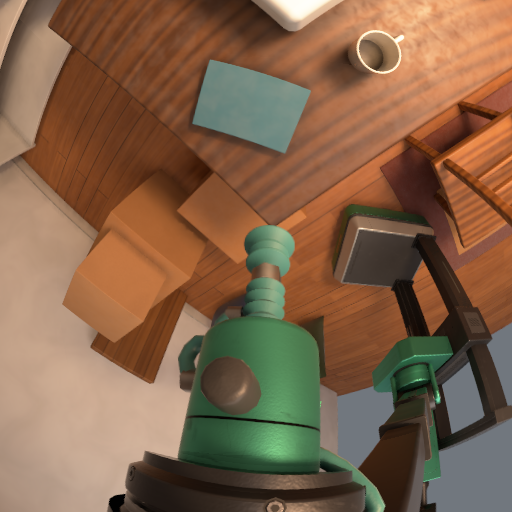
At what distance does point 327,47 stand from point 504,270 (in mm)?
2431

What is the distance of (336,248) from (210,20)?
4.539 feet

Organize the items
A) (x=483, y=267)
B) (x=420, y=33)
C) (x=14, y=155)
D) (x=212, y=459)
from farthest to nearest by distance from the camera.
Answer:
1. (x=483, y=267)
2. (x=14, y=155)
3. (x=420, y=33)
4. (x=212, y=459)

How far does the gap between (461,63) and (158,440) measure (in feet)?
7.713

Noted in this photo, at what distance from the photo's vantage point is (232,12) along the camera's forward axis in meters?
0.371

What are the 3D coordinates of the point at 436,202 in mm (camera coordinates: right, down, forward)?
(1133, -336, 1292)

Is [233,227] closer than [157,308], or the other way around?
[233,227]

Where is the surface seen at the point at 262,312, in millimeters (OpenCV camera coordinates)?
(2, 20, 87)

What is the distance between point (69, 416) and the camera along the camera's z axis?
1.027 meters

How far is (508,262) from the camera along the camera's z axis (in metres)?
1.449

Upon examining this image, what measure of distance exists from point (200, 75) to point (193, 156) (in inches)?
36.95

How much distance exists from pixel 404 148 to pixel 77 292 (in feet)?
5.941

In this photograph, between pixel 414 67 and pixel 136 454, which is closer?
pixel 414 67

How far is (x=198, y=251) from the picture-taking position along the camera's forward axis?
1342mm

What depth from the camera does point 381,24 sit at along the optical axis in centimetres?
33.9

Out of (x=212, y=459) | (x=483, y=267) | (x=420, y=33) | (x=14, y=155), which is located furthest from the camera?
(x=483, y=267)

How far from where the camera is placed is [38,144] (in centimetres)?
135.1

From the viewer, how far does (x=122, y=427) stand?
4.079 ft

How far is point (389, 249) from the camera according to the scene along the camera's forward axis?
1295 millimetres

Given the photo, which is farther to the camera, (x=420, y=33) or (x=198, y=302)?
(x=198, y=302)

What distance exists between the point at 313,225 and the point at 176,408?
1.654m

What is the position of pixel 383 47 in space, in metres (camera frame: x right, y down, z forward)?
(0.268, -0.439, 0.358)

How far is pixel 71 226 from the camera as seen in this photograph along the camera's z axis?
1.665m
